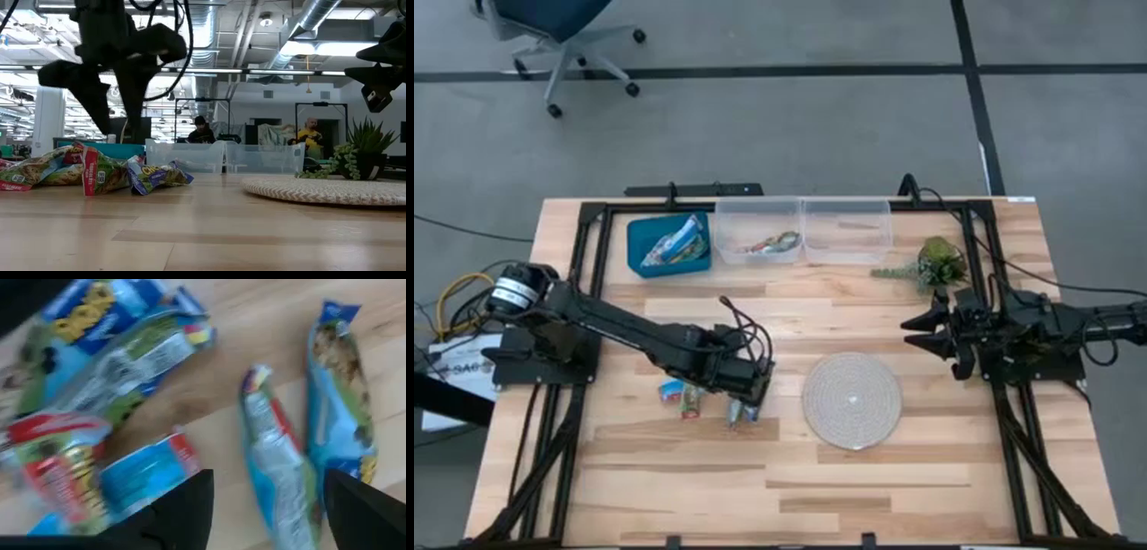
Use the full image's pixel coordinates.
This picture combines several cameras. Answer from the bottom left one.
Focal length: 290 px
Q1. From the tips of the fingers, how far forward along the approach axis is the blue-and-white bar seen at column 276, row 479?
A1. ~0.034 m

